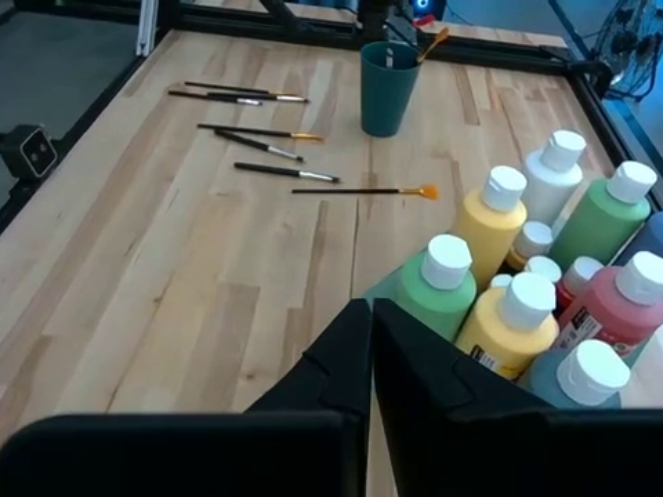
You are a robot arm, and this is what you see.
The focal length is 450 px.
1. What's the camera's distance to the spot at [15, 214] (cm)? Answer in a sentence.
Seen from the camera, the spot at [15, 214] lies at a depth of 47.7 centimetres.
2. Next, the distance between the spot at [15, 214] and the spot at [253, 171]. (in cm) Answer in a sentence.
The Euclidean distance from the spot at [15, 214] to the spot at [253, 171] measures 25.9 centimetres.
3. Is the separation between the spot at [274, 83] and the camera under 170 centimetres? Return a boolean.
true
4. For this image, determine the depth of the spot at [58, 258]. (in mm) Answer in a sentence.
The spot at [58, 258] appears at a camera distance of 443 millimetres.
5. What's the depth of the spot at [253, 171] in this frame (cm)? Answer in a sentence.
From the lens, the spot at [253, 171] is about 55.6 centimetres away.
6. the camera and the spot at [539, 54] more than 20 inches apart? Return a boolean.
true
